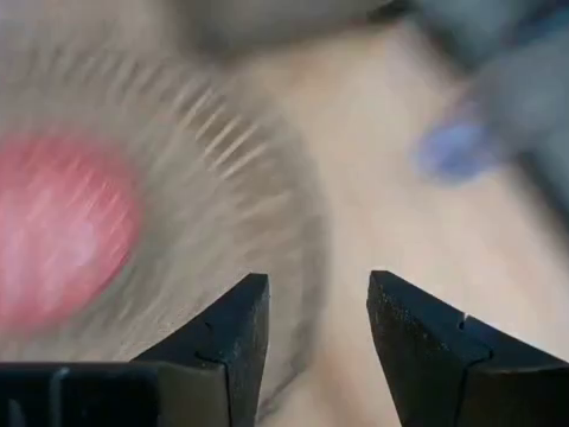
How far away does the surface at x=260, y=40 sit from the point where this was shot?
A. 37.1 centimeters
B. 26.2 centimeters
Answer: A.
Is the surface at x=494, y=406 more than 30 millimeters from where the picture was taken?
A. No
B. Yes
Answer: B.
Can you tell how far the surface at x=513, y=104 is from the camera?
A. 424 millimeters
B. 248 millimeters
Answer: B.
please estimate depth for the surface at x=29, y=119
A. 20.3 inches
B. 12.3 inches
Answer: B.
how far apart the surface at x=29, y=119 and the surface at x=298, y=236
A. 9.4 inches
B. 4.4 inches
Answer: A.
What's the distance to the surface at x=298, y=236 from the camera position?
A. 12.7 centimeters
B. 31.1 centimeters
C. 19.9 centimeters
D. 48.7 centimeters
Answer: B.
